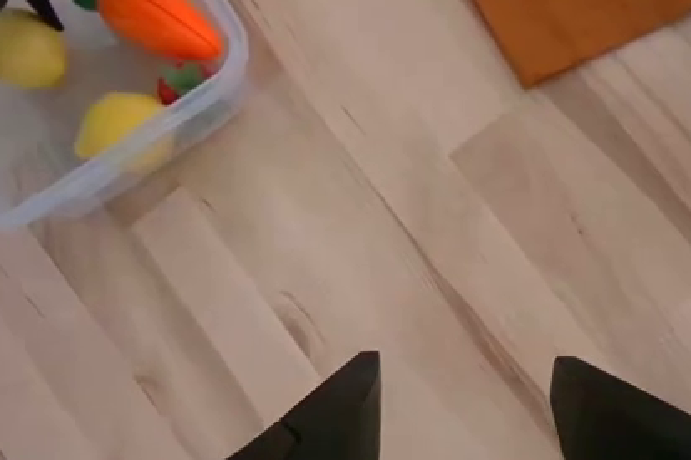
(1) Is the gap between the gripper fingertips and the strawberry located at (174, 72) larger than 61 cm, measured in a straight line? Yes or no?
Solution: no
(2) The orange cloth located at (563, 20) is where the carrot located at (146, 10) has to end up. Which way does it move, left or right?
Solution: right
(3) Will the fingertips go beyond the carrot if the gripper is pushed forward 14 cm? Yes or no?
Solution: no
